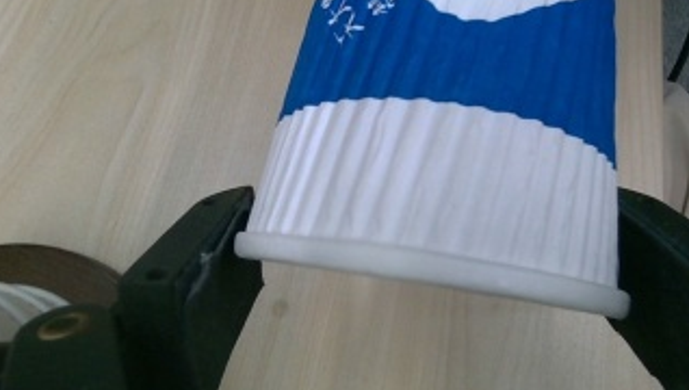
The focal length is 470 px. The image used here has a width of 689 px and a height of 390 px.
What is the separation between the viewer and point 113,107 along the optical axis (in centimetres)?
20.1

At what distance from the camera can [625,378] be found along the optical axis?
0.573 feet

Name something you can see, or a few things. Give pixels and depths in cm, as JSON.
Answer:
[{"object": "cup", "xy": [449, 87], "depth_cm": 5.9}]

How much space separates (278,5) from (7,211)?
0.456 feet

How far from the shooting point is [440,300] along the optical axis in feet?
0.598

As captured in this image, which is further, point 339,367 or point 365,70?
point 339,367

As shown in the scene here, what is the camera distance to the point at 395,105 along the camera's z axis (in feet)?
0.195

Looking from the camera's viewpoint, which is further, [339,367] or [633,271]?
[339,367]

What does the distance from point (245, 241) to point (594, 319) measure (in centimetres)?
16.7

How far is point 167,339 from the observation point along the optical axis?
65 mm

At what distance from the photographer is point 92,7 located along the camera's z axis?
0.215 meters

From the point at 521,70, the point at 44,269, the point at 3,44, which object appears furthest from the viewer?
the point at 3,44

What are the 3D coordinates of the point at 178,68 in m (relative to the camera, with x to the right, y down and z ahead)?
(-0.071, -0.055, 0.208)

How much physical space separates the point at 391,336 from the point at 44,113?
16.6 centimetres

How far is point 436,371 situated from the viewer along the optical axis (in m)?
0.175

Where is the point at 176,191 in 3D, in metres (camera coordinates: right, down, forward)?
(-0.066, -0.001, 0.192)

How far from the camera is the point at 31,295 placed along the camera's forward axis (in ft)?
0.488

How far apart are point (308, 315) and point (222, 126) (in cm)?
8.6
